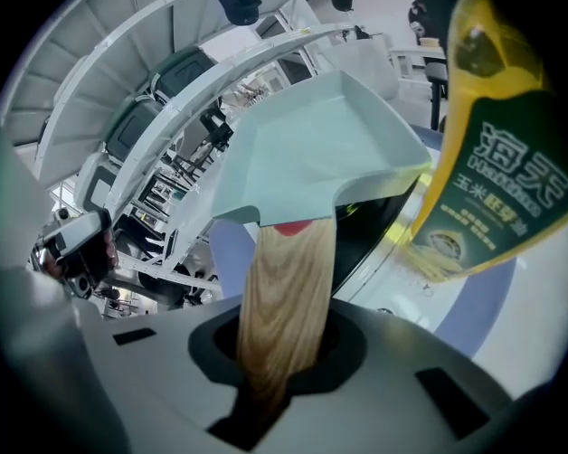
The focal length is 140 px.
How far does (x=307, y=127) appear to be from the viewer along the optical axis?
15.2cm

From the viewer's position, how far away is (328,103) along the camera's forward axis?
149 millimetres

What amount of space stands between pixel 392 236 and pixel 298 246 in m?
0.098

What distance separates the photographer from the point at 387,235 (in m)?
0.112

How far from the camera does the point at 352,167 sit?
121 mm

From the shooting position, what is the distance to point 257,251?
8.3 centimetres

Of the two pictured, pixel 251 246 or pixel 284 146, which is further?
pixel 251 246

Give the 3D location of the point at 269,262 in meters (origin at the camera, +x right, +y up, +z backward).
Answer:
(-0.009, -0.021, -0.079)

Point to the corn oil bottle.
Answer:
(496,168)

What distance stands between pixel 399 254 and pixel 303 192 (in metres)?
0.101

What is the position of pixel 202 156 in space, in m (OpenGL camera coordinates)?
(-0.798, 0.693, -1.130)

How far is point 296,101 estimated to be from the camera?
0.507 ft

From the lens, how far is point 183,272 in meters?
0.988

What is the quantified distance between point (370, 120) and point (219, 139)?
6.136 feet

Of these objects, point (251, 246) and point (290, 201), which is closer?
point (290, 201)

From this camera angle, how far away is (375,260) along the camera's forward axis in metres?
0.109

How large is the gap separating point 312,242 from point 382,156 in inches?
4.67

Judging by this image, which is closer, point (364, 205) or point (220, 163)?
point (364, 205)
